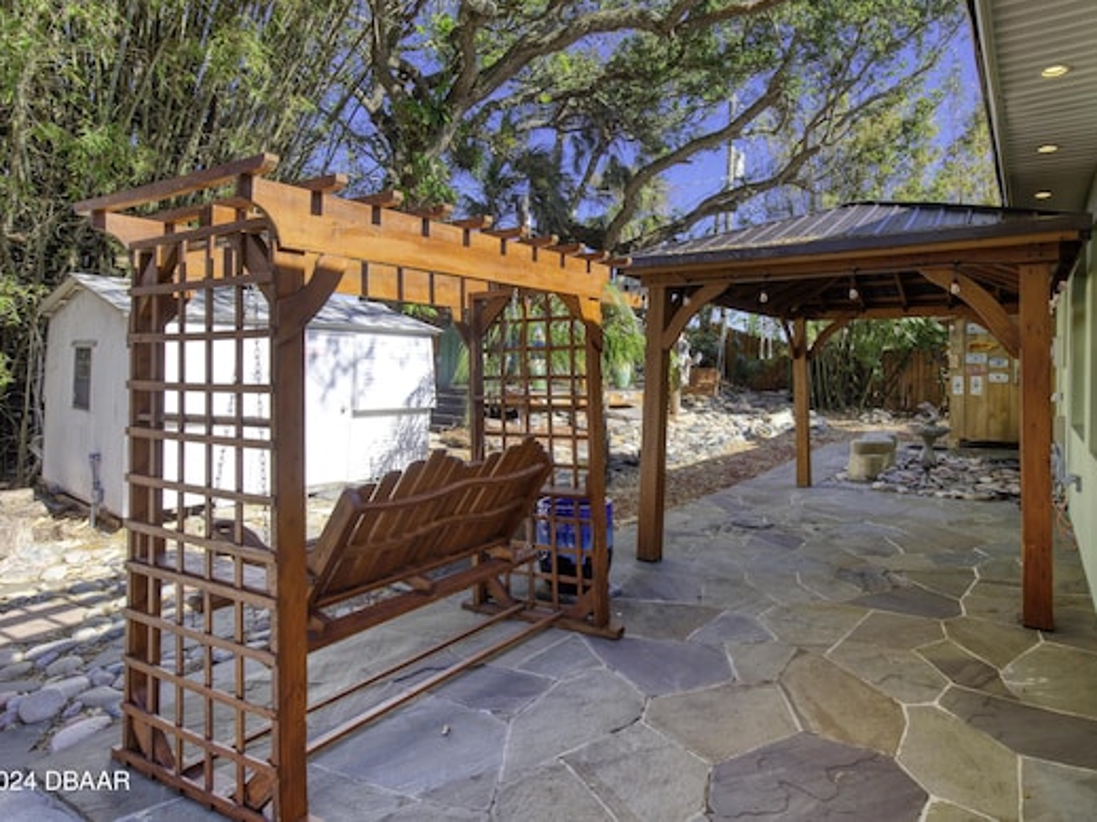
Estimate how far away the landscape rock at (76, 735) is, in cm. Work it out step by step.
Edge pixels: (49, 749), (109, 716)
Physical span ≈ 27.9 cm
Span in pixels = √((109 - 49)² + (749 - 716)²) = 68 px
Focal length ≈ 670 px
Depth = focal length · physical span / span in pixels = 670 · 27.9 / 68 = 274.9 cm
